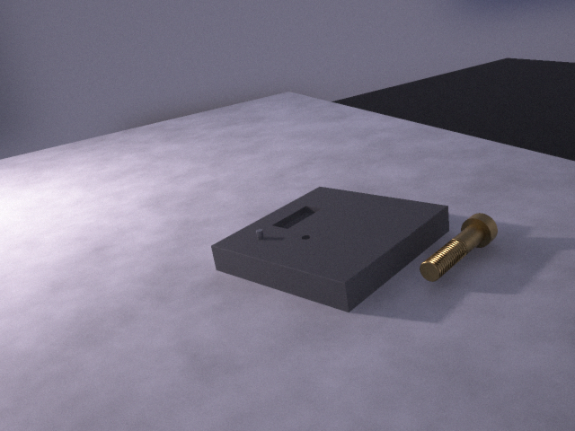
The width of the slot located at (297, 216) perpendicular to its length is 18 mm.
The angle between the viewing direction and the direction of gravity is 68 degrees.
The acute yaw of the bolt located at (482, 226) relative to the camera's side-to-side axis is 47 degrees.
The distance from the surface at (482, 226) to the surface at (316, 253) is 129 mm.
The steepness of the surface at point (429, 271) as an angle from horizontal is 90 degrees.
